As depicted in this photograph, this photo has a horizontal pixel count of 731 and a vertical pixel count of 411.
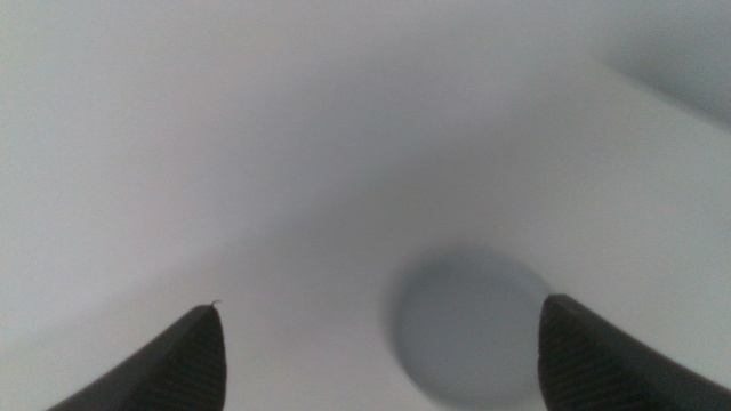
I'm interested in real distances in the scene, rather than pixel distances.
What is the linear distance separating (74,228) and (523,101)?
0.655m

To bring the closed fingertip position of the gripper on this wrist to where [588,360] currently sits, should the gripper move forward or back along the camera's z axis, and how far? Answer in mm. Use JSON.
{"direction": "back", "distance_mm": 23}

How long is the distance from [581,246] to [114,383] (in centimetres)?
59.4

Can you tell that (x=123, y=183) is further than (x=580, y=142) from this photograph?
No

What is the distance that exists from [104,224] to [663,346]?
604 mm

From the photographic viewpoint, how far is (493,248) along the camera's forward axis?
0.624 metres

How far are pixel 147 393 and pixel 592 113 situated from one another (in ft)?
2.632

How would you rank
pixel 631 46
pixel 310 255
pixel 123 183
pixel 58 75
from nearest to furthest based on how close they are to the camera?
pixel 58 75, pixel 123 183, pixel 310 255, pixel 631 46

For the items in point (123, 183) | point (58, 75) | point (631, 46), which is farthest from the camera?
point (631, 46)

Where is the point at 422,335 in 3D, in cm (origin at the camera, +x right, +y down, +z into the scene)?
(6.1, 13.8, 55.2)

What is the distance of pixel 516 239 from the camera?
62.7 cm

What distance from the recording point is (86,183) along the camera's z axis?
1.826 ft

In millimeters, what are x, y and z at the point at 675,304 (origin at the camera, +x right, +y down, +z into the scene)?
(318, 101, 532)

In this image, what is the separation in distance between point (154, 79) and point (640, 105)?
665 millimetres

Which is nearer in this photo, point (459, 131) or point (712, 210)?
point (712, 210)

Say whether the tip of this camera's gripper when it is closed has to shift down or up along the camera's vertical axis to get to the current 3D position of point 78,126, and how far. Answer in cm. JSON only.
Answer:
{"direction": "up", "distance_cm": 11.1}

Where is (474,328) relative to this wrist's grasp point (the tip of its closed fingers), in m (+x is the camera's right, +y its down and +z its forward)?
(0.112, 0.099, 0.429)

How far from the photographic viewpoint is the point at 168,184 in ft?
1.992

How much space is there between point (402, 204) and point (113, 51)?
38.6 cm

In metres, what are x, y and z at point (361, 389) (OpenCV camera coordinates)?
(-0.004, 0.185, 0.519)

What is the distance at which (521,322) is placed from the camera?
0.546 m

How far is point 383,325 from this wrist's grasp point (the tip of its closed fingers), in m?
0.460

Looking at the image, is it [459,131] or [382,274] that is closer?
[382,274]

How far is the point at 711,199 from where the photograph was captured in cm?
61.4

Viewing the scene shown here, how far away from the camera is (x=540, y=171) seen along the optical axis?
0.703 meters

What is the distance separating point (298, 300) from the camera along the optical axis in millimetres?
612

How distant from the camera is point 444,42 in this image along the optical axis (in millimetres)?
712
